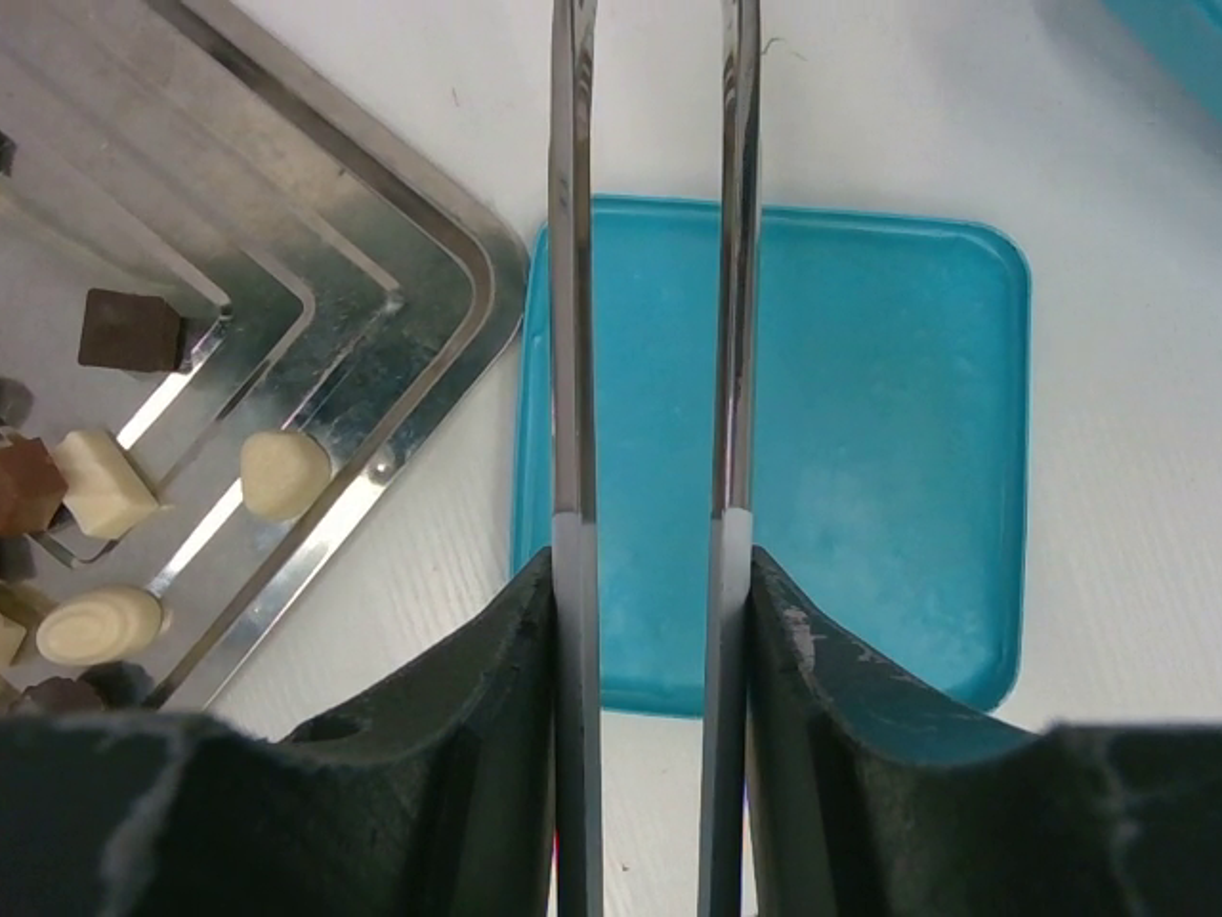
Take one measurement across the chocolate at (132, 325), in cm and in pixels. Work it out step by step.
True span ≈ 2.6 cm
Edges: (128, 370), (135, 296)
Apparent span = √((135 − 128)² + (370 − 296)²) = 74 px
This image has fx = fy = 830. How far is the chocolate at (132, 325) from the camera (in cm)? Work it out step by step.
Distance = focal length × true span / apparent span = 830 × 2.6 / 74 = 29.2 cm
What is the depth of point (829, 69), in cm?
32.0
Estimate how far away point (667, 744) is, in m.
0.300
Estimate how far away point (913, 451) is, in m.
0.310
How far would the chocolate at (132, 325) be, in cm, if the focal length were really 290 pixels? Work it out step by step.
Distance = focal length × true span / apparent span = 290 × 2.6 / 74 = 10.2 cm
